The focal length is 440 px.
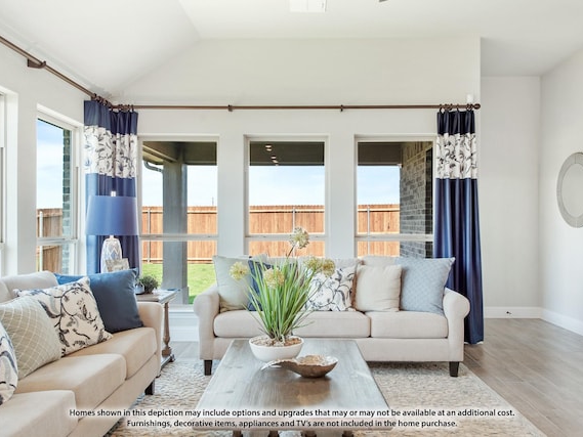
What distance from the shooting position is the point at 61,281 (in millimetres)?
2885

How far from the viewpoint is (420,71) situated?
4619 millimetres

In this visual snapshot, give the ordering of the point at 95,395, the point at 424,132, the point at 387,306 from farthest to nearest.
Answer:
the point at 424,132, the point at 387,306, the point at 95,395

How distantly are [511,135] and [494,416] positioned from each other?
389 cm

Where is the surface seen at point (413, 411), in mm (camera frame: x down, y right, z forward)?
(1239, 780, 2812)

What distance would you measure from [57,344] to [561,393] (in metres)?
3.30

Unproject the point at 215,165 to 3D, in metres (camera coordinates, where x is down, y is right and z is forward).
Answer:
(-0.59, -0.83, 4.84)

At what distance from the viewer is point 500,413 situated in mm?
2774

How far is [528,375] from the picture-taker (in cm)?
347

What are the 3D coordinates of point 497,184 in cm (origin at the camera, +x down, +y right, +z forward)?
(-42, 258, 551)

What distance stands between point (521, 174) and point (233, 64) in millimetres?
3762

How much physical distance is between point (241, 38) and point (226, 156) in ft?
4.10

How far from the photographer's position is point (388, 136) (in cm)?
479

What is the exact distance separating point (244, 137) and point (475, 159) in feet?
7.88

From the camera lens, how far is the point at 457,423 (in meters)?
2.66

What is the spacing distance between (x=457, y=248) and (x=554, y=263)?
1.67 m

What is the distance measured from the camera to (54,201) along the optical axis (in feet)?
13.1

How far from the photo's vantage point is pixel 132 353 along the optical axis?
2614mm

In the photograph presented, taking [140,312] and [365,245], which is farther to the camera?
[365,245]

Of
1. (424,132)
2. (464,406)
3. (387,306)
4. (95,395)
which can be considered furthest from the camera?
(424,132)

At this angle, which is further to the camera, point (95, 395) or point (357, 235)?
point (357, 235)

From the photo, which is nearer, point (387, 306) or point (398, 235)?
point (387, 306)

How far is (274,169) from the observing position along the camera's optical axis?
15.9 ft
